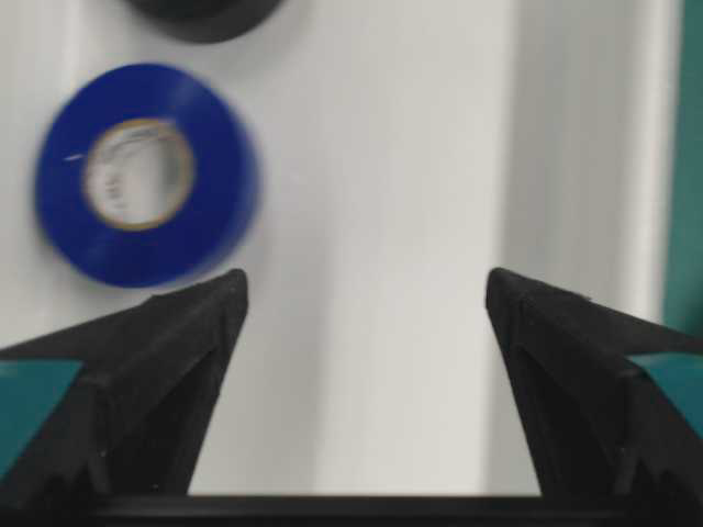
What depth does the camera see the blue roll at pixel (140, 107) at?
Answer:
23.0 centimeters.
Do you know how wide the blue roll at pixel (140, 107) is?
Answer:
7.2 centimeters.
